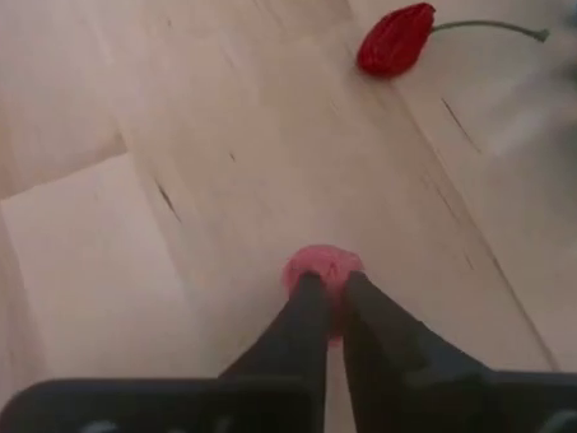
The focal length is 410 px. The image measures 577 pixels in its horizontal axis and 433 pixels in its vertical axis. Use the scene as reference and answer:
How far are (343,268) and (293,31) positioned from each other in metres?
0.089

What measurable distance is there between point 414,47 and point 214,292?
105mm

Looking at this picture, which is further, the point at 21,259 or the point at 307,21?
the point at 307,21

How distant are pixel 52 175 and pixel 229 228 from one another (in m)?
0.057

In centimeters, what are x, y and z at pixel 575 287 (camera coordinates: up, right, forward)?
(-2.3, 9.2, 12.9)

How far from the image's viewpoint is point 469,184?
0.136 meters

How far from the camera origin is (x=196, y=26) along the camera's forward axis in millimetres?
145

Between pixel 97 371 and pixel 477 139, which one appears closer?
pixel 97 371

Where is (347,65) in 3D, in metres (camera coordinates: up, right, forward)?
(0.053, 0.021, 0.145)

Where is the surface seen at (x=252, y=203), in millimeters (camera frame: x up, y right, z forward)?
(4, -11, 129)

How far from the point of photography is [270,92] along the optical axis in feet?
0.460

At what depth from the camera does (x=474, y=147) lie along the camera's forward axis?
0.140 m

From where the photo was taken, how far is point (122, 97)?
136 millimetres

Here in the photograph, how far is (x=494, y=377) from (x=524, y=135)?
0.131 meters

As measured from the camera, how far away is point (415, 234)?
13.0 centimetres

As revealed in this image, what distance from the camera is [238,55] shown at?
0.470 ft

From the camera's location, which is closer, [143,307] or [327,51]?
[143,307]

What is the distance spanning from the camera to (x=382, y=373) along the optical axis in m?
0.066

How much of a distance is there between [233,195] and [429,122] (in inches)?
2.83

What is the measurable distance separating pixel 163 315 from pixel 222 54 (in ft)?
0.292

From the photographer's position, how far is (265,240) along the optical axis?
0.126 m
